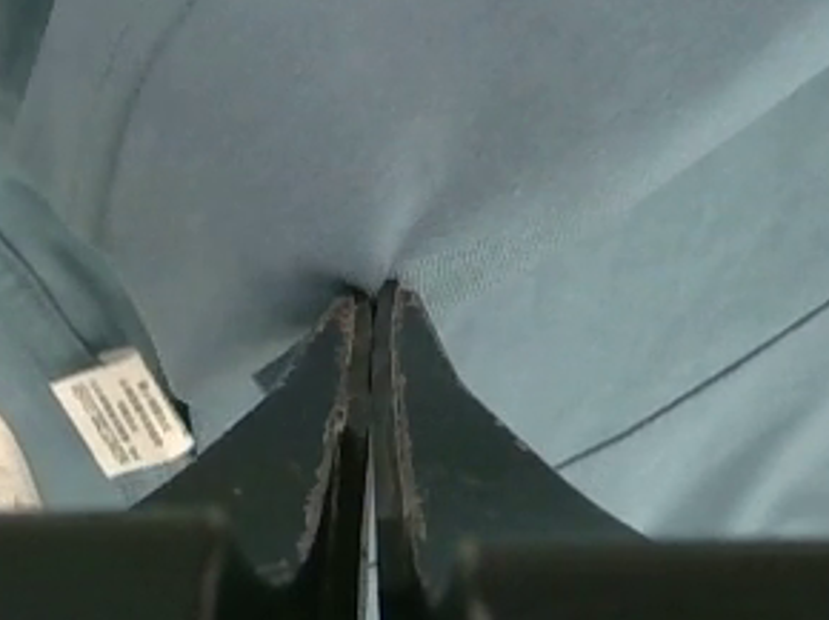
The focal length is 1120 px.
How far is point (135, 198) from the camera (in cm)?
18.0
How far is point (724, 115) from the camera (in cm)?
18.8
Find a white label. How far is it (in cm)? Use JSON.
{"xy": [130, 427], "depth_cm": 22.9}
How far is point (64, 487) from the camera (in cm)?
25.0
